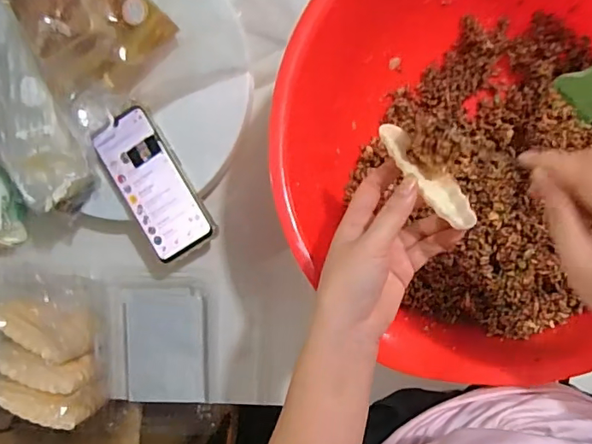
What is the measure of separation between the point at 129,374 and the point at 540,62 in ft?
1.932

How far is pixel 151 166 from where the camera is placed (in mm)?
629

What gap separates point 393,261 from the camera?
39.5cm

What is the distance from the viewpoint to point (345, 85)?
1.743 feet

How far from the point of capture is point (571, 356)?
16.43 inches

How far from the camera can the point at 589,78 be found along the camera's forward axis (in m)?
0.473

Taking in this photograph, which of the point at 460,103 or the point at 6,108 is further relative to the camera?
the point at 6,108

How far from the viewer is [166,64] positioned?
2.073ft

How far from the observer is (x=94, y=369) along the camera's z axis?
2.124 feet

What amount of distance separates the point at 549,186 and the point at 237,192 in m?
0.421

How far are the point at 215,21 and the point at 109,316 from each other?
376mm

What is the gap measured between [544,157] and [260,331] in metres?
0.438

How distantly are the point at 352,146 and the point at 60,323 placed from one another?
1.306 ft

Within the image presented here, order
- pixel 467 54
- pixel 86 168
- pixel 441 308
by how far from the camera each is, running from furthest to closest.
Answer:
1. pixel 86 168
2. pixel 467 54
3. pixel 441 308

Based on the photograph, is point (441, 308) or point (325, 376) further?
point (441, 308)

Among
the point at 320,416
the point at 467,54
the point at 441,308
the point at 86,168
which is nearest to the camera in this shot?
the point at 320,416

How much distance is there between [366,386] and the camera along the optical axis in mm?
370

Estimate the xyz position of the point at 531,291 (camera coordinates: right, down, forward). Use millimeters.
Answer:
(224, 66, 461)

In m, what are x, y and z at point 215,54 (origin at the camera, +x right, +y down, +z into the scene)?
(-0.080, -0.175, 0.612)

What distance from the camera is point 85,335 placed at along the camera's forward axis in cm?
65.2

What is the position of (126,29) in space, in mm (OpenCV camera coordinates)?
(-165, -189, 595)

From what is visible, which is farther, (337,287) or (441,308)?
(441,308)

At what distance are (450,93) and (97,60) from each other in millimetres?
360
